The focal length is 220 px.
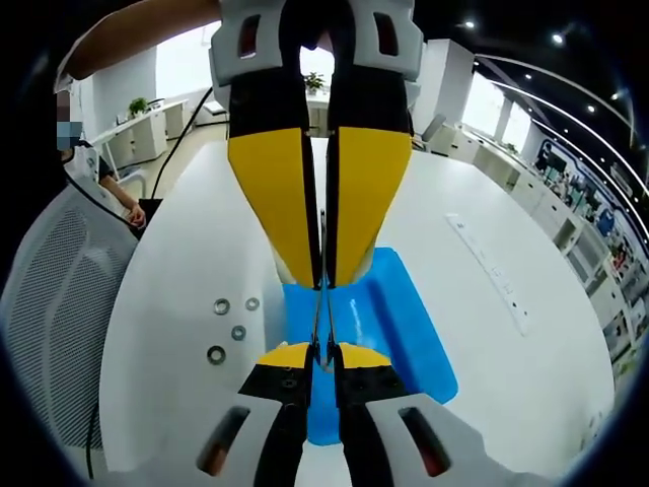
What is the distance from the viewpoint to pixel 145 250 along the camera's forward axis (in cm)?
24.0

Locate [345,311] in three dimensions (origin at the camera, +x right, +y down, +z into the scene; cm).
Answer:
(2.0, 6.8, 22.1)

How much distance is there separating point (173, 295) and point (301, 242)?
0.752 feet

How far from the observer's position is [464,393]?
157 millimetres

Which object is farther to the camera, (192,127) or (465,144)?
(192,127)

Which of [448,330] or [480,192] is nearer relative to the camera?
[448,330]

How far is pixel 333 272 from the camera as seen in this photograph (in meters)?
0.07

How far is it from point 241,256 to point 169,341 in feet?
0.46

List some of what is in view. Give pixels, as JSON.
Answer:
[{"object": "tweezers", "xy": [322, 293]}]

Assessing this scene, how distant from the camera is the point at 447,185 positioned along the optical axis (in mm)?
538

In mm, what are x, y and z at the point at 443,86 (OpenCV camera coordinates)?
(2126, -2918, 2618)

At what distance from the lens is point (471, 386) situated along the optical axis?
16.2 cm

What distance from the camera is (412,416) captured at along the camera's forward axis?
0.165 feet

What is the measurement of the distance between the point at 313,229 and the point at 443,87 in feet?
14.48

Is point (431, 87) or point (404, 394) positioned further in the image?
point (431, 87)

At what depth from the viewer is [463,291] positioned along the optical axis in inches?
10.31

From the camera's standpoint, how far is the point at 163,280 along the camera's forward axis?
0.21 metres

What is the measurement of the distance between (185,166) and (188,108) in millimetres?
1934
